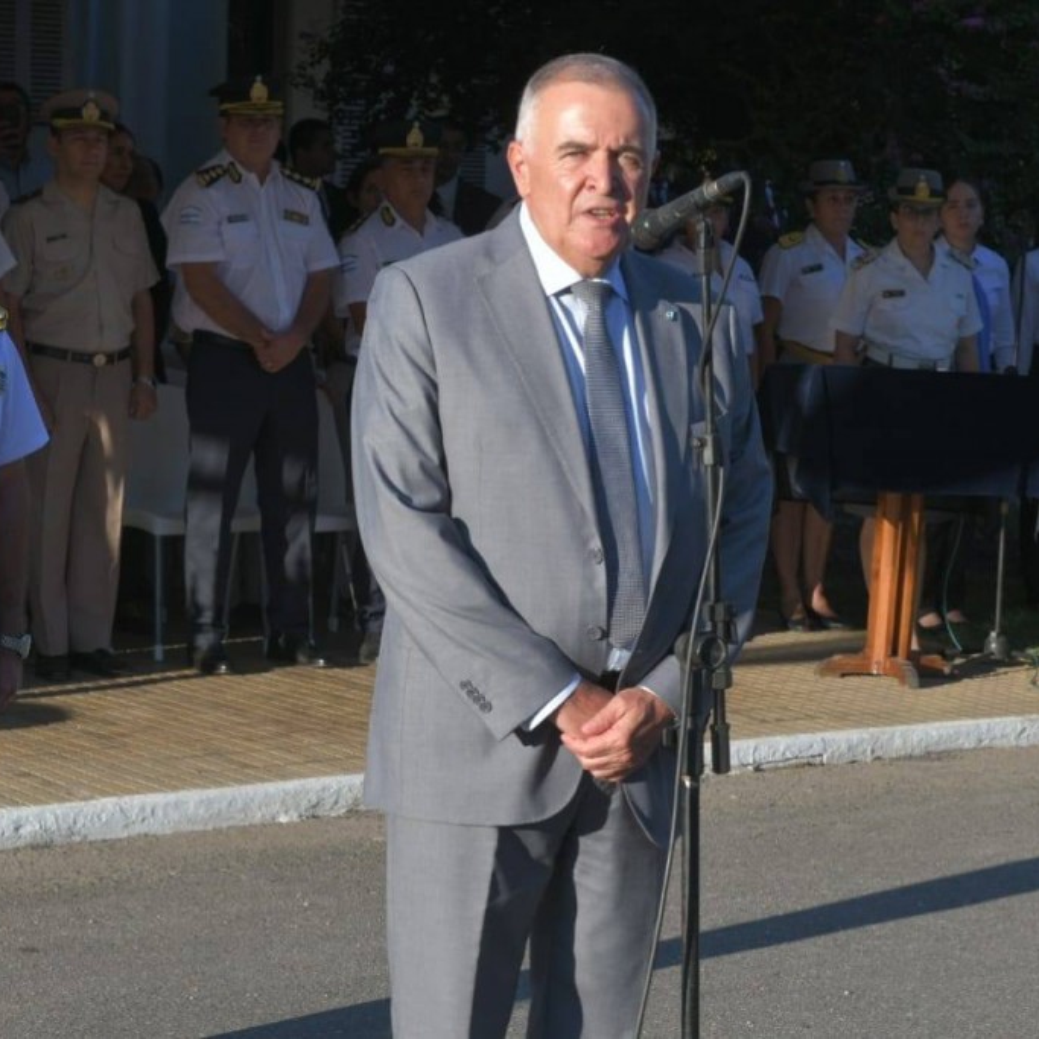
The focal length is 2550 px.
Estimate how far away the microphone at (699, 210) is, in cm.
394.1
